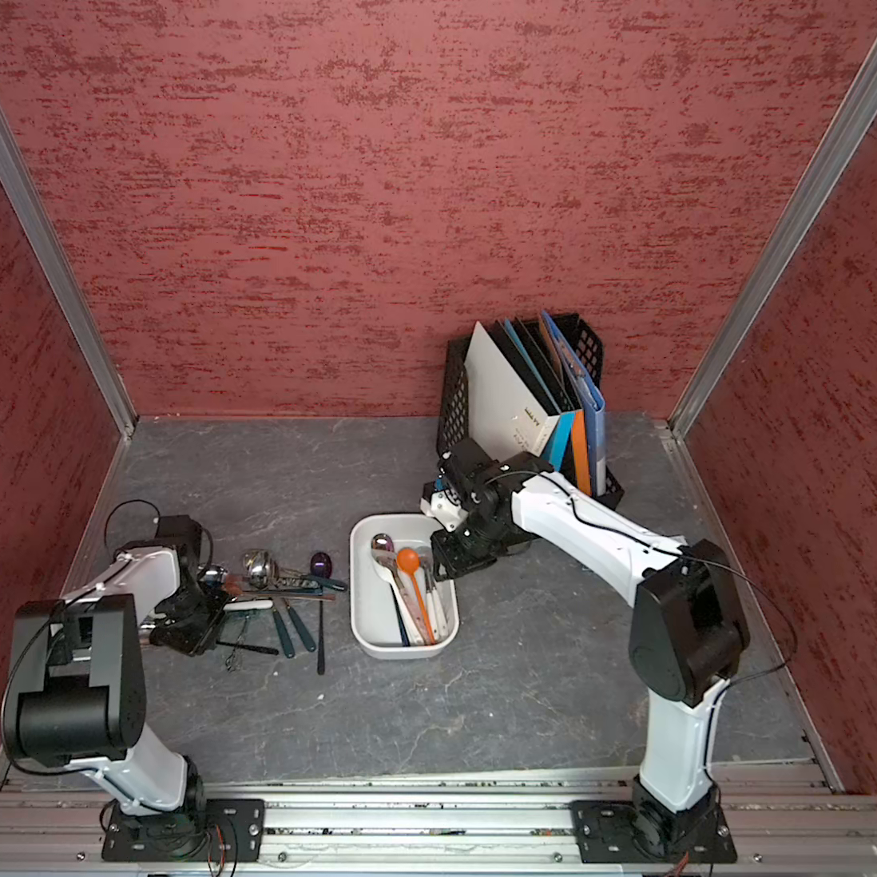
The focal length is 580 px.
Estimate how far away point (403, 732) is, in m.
0.84
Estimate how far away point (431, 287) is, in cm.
101.9
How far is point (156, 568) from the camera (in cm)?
63.9
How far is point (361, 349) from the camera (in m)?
1.12
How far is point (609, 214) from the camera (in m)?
0.92
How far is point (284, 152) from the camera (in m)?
0.84
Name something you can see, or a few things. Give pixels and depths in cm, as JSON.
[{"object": "dark blue handled spoon", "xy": [382, 544], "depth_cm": 101.4}, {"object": "orange spoon", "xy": [407, 560], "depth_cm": 99.5}, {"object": "black mesh file holder", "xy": [587, 335], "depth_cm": 101.5}, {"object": "blue folder", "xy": [595, 406], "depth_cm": 84.5}, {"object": "aluminium front rail", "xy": [798, 831], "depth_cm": 77.3}, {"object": "teal folder", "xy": [559, 422], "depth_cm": 82.6}]
